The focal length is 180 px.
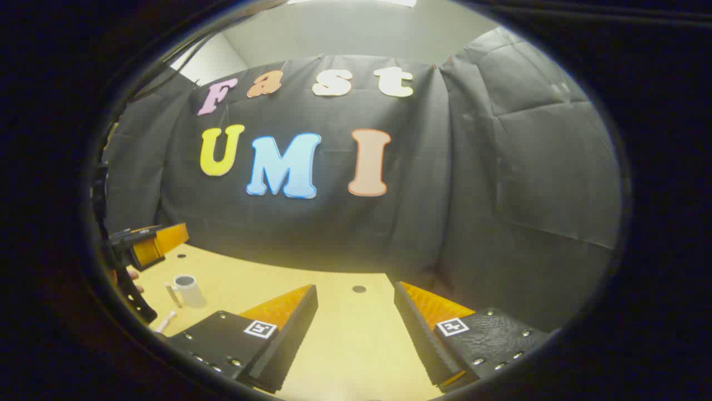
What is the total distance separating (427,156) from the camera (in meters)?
0.719

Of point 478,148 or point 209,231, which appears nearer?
point 478,148

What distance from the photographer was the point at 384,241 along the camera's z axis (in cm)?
77.6

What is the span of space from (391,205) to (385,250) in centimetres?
23.3

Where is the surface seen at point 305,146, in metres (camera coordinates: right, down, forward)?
(-0.227, -0.291, 0.728)

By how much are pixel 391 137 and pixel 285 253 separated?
2.527 feet

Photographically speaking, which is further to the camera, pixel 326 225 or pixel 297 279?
pixel 326 225

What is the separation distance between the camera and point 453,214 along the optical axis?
0.653 metres

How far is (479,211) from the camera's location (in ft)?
1.752

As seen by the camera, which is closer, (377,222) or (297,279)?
(297,279)

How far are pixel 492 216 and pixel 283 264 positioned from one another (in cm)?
89.1

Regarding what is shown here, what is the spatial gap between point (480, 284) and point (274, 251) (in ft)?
2.838

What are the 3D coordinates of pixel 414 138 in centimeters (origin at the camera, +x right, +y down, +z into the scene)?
(26.2, -34.4, 73.6)

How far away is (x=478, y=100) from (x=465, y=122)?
14.4cm

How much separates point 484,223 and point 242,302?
857mm

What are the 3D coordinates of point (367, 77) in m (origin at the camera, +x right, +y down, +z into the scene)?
(0.057, -0.775, 0.725)

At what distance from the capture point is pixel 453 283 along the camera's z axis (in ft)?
1.877

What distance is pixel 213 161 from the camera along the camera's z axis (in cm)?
69.2

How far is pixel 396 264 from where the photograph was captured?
751 millimetres

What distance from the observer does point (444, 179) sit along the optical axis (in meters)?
0.705

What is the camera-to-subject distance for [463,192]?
0.616 m
